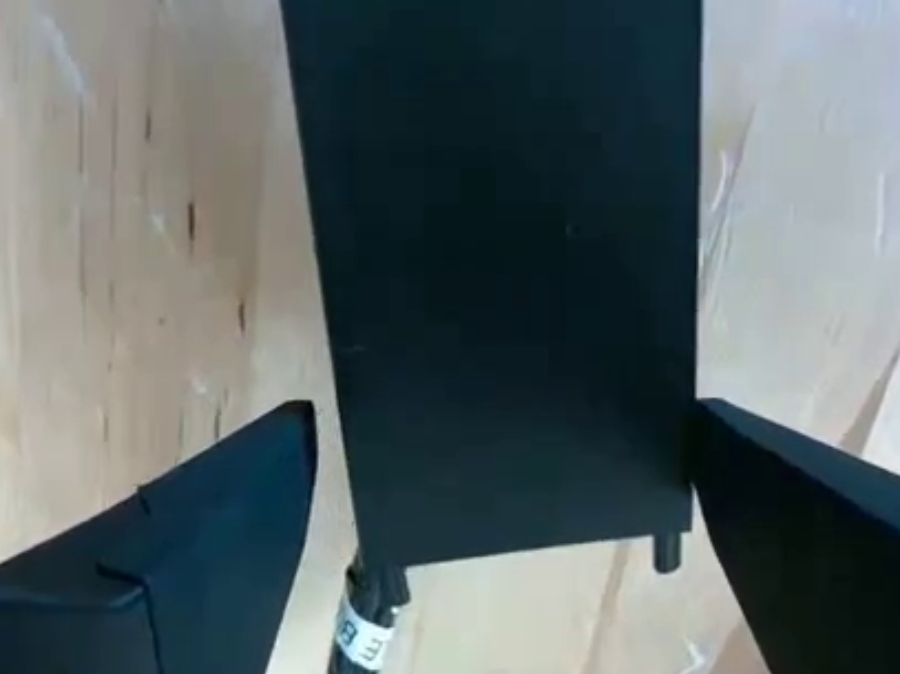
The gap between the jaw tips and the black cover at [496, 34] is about 58 millimeters.
